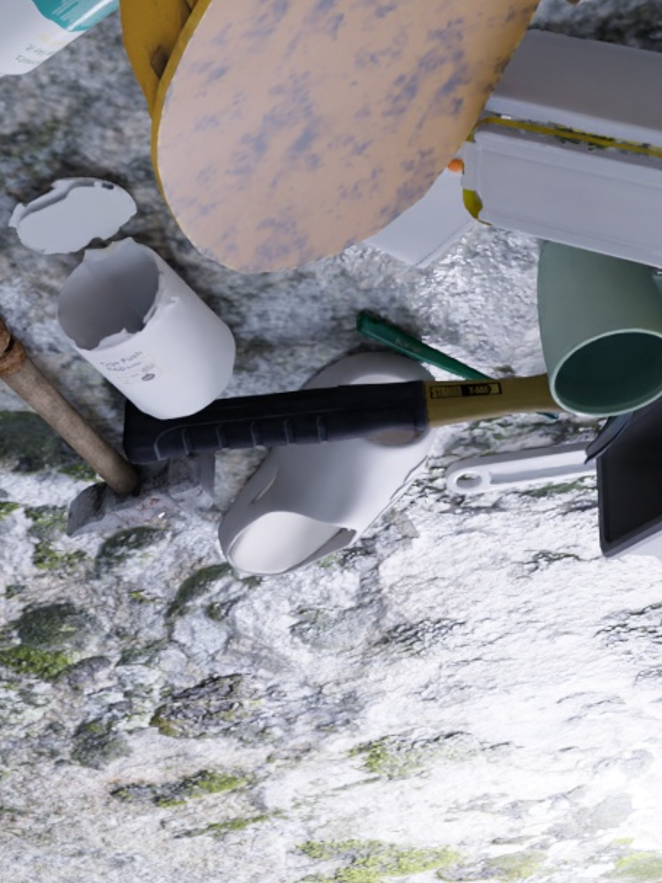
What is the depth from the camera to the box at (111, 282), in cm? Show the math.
Edges: (45, 194), (205, 407)
Actual size across the view ≈ 16.0 cm
Size in pixels = √((205 − 45)² + (407 − 194)²) = 266 px
Focal length ≈ 1340 px
Depth = focal length × actual size / size in pixels = 1340 × 16.0 / 266 = 80.6 cm
